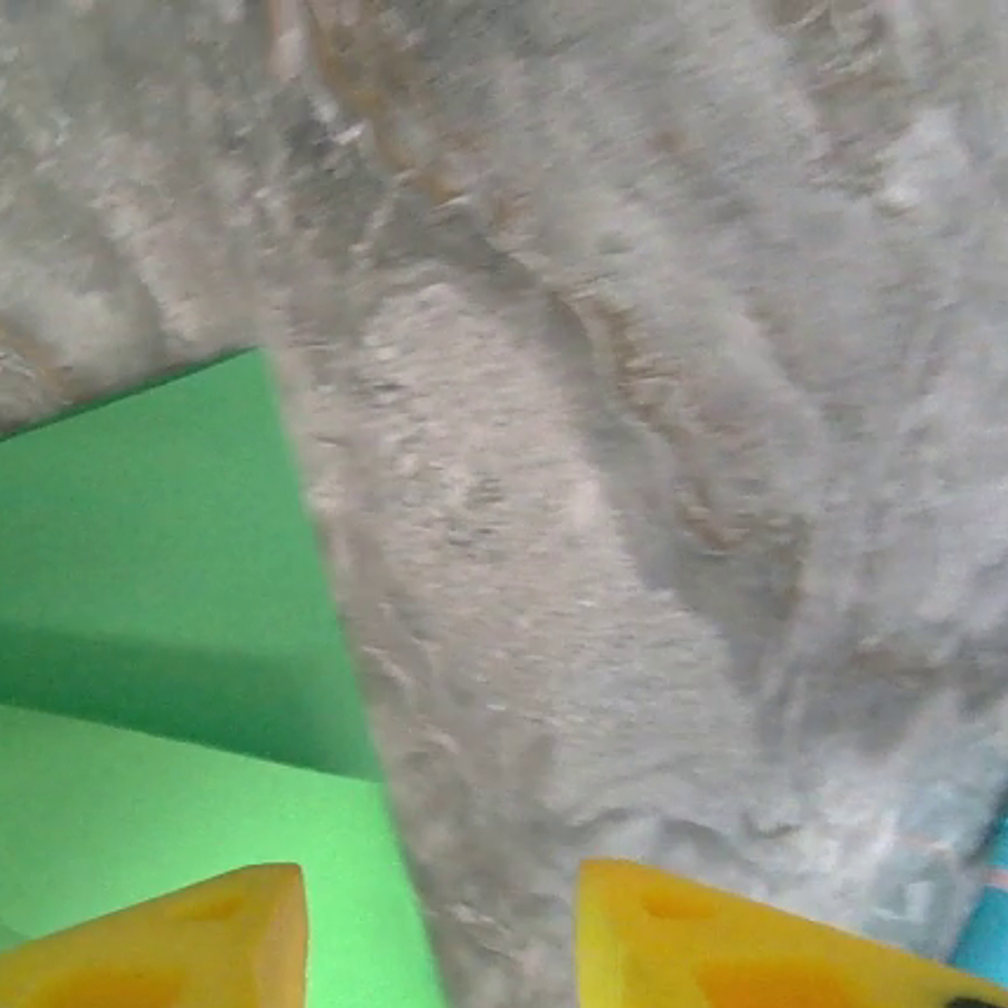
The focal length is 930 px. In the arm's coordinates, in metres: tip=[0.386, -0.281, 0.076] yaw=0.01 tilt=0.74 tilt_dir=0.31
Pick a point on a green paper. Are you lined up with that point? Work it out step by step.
Green paper: pixel (106, 565)
Spot straight below the gripper: (167, 727)
Offset right in the image ≈ -0.007 m
Offset up in the image ≈ 0.026 m
Image right, in the arm's axes = (cos(yaw), sin(yaw)) = (cos(0.01), sin(0.01)) = (1.000, 0.010)
Image up, in the arm's axes = (-sin(yaw), cos(yaw)) = (-0.010, 1.000)
Move = offset right × image right + offset up × image up = -0.007 × (1.000, 0.010) + 0.026 × (-0.010, 1.000) = (-0.007, 0.026) m
Goal = tip + move = (0.386, -0.281) + (-0.007, 0.026) = (0.379, -0.255) m
Length of the move = √((-0.007)² + 0.026²) = 0.027 m
Lined up (within 0.02 m)? 0.027 ≥ 0.02, so no
